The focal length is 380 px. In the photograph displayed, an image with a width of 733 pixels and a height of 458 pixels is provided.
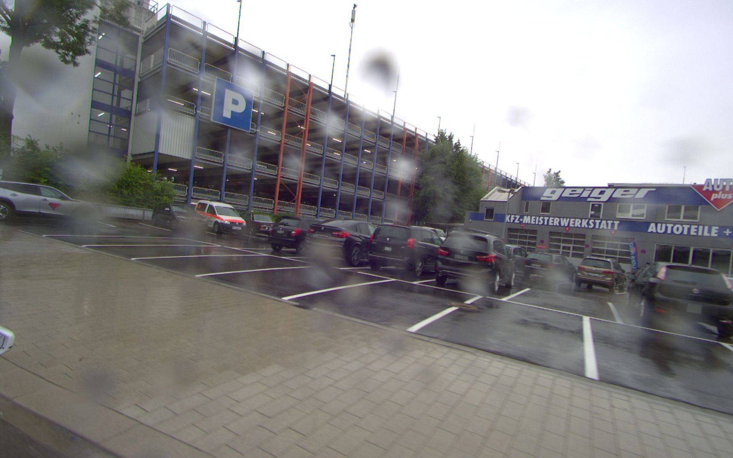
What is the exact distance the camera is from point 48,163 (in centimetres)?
1997

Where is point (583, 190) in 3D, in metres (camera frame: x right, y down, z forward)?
(23.74, -5.14, 41.43)

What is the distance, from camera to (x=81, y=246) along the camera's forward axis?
1056cm

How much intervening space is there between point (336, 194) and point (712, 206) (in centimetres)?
3528

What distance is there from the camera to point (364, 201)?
159 feet

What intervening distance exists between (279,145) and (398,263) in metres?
26.2

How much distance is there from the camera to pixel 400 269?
47.2 feet

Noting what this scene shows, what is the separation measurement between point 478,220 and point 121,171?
36574 millimetres

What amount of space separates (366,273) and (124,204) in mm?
18757

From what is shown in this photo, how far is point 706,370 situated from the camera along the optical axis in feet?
17.5

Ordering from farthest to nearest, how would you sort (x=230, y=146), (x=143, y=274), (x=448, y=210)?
(x=448, y=210)
(x=230, y=146)
(x=143, y=274)

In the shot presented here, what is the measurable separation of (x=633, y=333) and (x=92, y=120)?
34.5 meters

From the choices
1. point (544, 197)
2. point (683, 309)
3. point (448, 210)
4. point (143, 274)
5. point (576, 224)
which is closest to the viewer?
point (143, 274)

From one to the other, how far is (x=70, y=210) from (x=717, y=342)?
71.0ft

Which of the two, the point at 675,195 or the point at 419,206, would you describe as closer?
the point at 675,195

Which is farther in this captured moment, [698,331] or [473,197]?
[473,197]

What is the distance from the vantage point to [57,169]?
20005mm

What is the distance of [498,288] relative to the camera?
1075 cm

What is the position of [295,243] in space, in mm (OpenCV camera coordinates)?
(-2849, 168, 14746)

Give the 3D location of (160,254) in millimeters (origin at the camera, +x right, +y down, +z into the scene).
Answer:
(-5819, 417, 10542)

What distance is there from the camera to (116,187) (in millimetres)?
22202

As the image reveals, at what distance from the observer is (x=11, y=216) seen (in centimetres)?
1470
